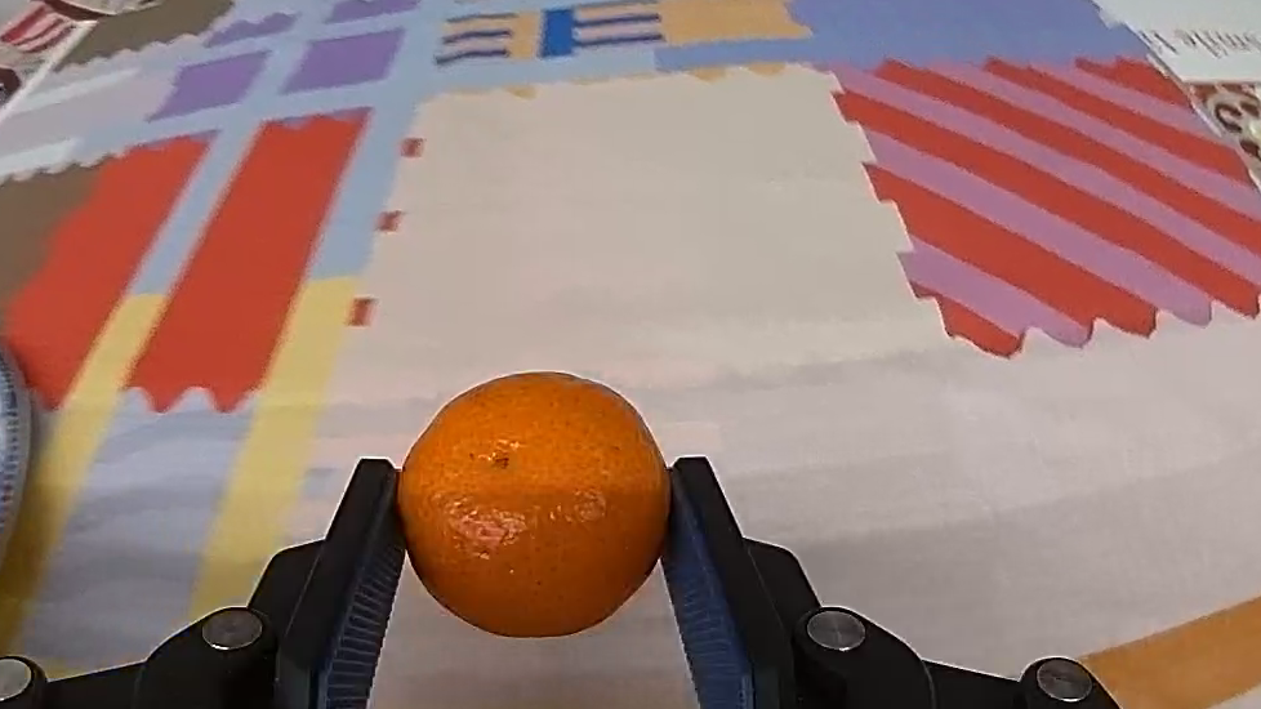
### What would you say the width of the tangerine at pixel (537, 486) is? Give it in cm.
3.7 centimetres.

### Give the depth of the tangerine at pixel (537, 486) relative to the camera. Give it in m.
0.100 metres.

